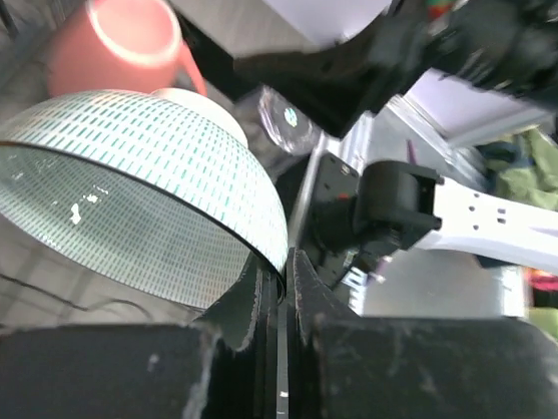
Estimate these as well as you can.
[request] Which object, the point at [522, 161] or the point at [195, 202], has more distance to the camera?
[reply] The point at [522, 161]
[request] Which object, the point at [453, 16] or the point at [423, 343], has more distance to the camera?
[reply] The point at [453, 16]
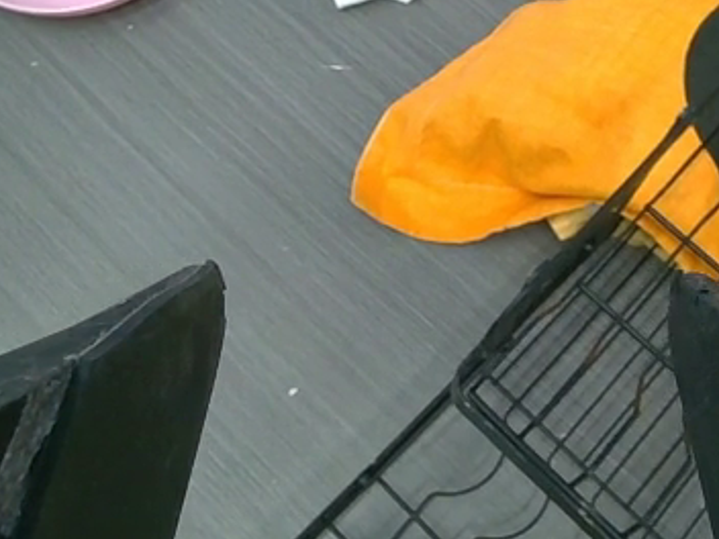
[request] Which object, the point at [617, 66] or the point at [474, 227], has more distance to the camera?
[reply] The point at [474, 227]
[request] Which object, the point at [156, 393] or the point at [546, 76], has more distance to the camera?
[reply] The point at [546, 76]
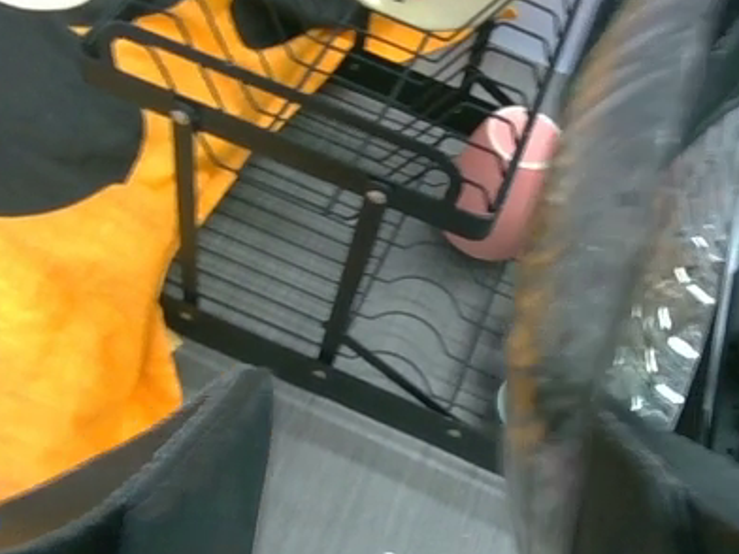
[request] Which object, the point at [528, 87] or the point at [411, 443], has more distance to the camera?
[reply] The point at [528, 87]
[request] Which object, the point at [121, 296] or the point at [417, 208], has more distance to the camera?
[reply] The point at [121, 296]
